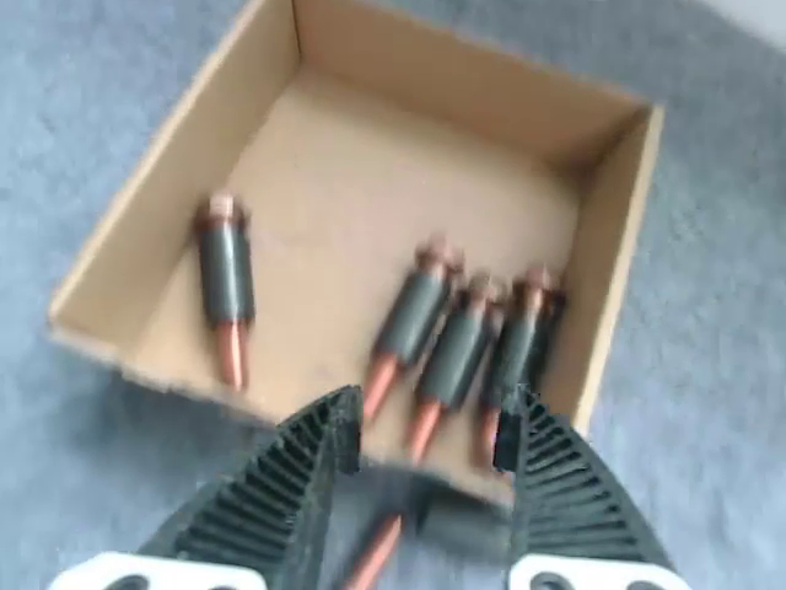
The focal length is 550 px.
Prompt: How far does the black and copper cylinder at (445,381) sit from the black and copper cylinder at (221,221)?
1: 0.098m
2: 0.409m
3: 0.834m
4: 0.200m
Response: 1

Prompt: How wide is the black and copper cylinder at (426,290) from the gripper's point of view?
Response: 0.017m.

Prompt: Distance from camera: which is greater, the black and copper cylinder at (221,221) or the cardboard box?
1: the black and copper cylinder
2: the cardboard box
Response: 2

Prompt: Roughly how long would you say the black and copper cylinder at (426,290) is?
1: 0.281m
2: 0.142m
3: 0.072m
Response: 3

